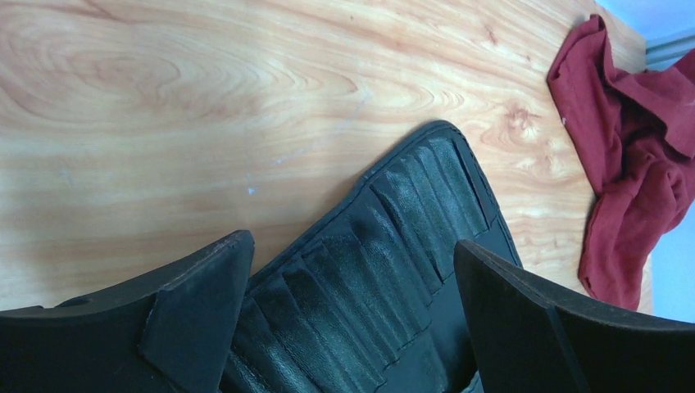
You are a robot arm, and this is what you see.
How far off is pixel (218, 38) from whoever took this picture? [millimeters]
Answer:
147mm
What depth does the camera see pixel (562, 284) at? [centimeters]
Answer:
33.6cm
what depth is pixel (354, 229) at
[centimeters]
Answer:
18.0cm
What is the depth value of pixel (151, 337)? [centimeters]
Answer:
7.6cm
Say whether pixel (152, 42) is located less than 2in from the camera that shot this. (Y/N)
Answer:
N
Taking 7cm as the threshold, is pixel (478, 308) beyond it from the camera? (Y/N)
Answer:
Y
